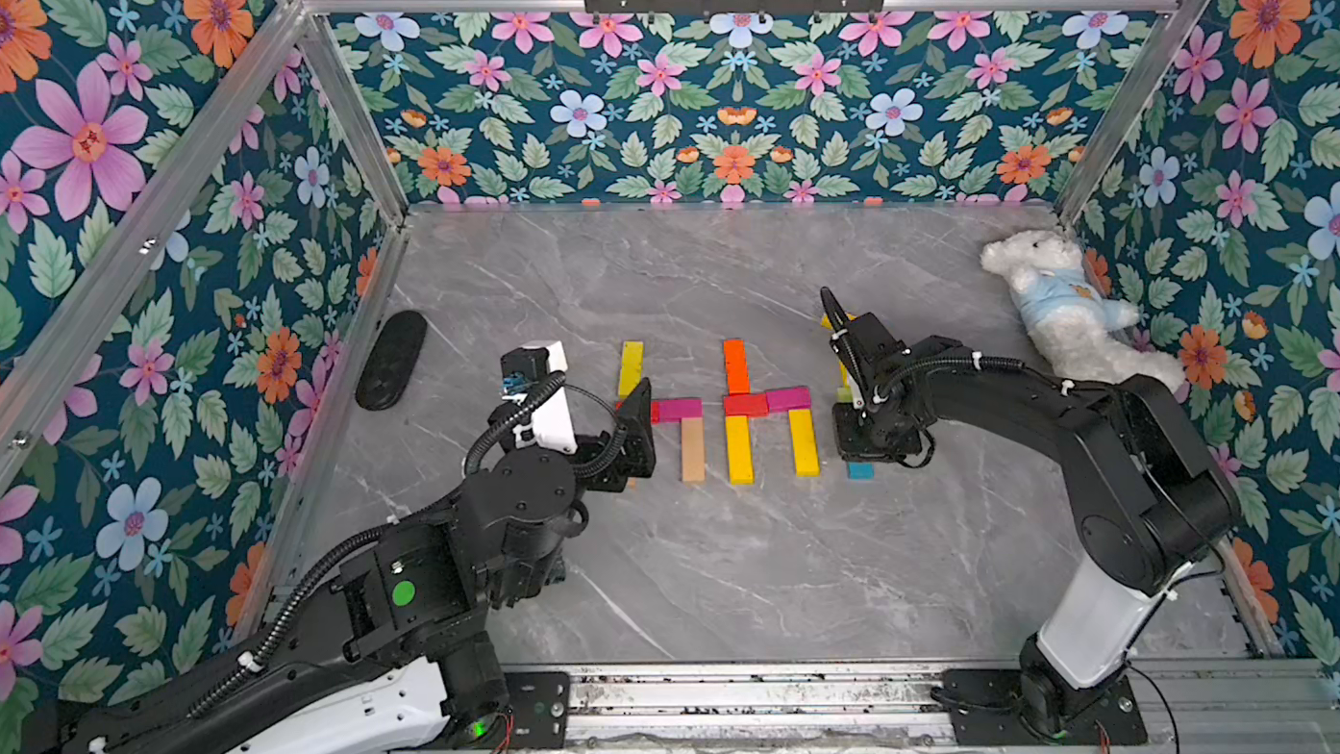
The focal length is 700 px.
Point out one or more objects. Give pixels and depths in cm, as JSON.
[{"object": "orange block", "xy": [736, 360], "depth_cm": 102.6}, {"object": "yellow block", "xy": [737, 430], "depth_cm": 95.2}, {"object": "natural wood block", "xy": [694, 430], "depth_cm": 95.3}, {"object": "long yellow block", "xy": [632, 358], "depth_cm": 102.5}, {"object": "black oval remote", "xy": [385, 375], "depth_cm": 98.0}]
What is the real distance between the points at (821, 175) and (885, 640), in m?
0.720
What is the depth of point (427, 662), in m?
0.643
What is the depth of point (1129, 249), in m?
1.113
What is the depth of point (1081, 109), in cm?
111.3
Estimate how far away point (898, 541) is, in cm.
87.0
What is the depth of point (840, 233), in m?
1.199
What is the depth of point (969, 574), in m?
0.845
